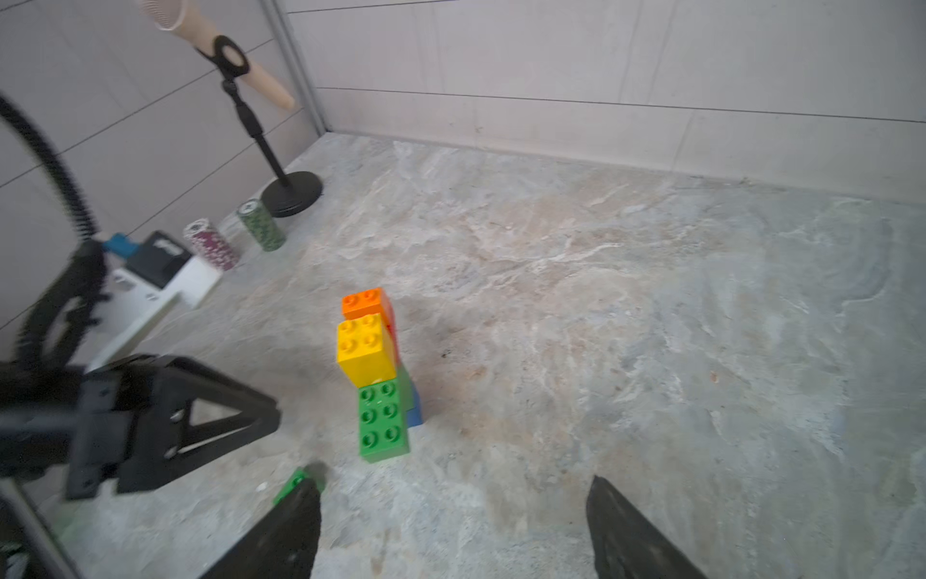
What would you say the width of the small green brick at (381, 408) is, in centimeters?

3.4cm

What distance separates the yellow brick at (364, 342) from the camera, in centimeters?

22.7cm

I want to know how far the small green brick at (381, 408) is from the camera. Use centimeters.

24.1cm

